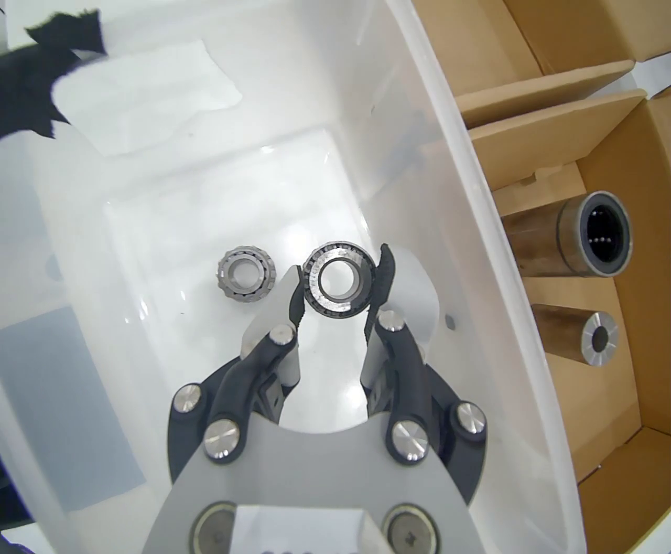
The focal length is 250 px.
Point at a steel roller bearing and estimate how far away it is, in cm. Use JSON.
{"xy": [252, 256], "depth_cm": 16.2}
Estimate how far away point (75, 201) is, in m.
0.16
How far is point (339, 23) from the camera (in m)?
0.11
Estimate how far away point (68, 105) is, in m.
0.09
